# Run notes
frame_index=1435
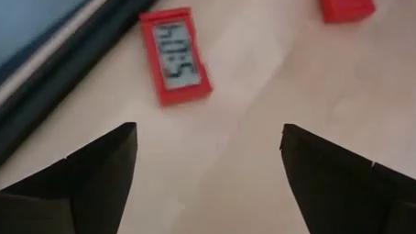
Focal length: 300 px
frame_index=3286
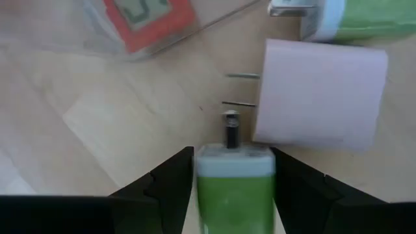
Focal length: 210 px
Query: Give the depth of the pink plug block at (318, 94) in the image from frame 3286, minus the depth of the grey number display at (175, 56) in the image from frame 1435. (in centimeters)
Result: -11.4 cm
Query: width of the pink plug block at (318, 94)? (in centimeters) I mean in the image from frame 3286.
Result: 4.4 cm
